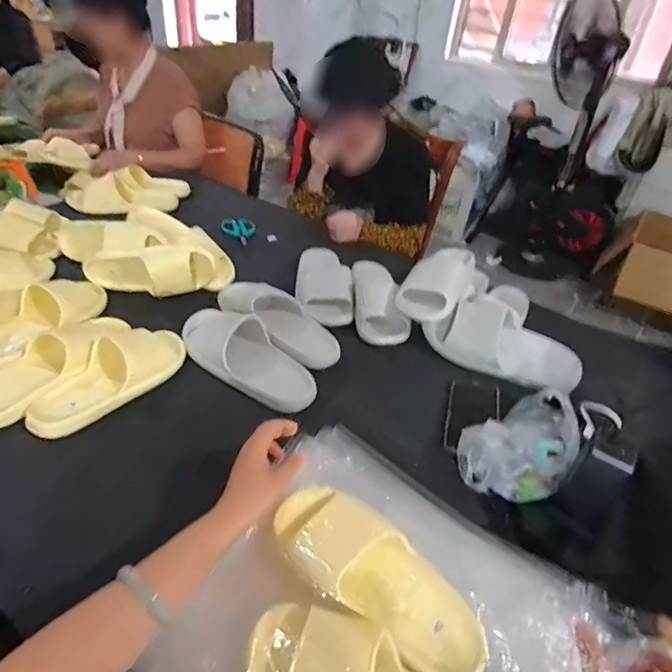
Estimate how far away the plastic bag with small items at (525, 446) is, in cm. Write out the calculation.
Edge pixels: (456, 447), (579, 446)
Actual size across the line of sight ≈ 16.9 cm
Apparent size = √((579 - 456)² + (447 - 446)²) = 123 px
Focal length ≈ 460 px
Depth = focal length · actual size / apparent size = 460 · 16.9 / 123 = 63.2 cm
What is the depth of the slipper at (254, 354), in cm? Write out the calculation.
Edge pixels: (189, 316), (315, 398)
Actual size across the line of sight ≈ 24.2 cm
Apparent size = √((315 - 189)² + (398 - 316)²) = 150 px
Depth = focal length · actual size / apparent size = 460 · 24.2 / 150 = 74.2 cm
